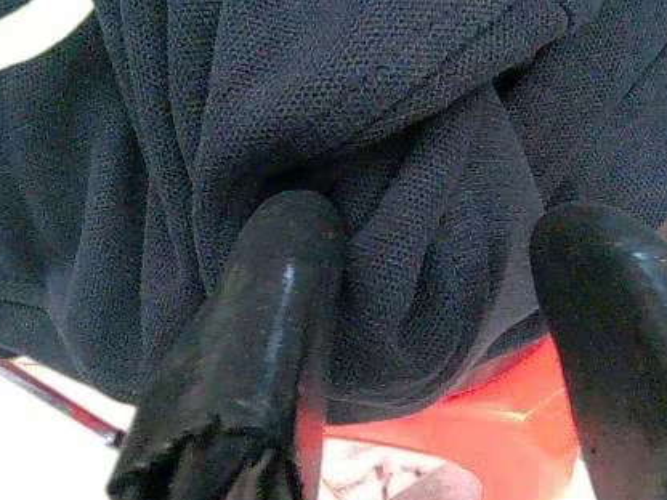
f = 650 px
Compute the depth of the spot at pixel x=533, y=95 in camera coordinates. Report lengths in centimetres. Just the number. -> 12
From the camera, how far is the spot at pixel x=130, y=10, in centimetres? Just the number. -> 11
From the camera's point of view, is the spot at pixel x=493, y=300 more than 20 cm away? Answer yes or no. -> no
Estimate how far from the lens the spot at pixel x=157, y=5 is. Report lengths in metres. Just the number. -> 0.10
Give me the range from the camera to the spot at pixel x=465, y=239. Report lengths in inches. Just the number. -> 4
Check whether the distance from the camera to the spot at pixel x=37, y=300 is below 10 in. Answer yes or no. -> yes
